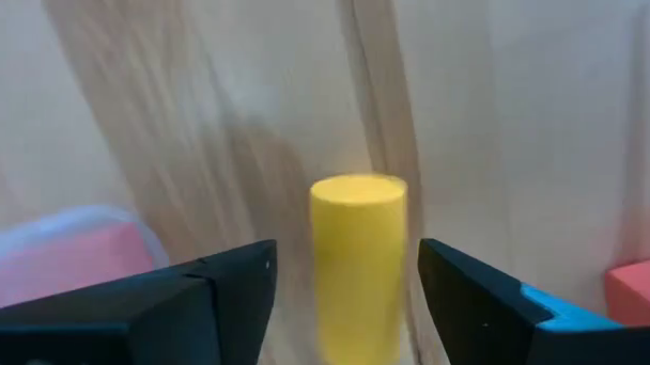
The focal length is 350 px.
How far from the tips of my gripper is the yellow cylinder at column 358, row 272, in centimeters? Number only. 1.3
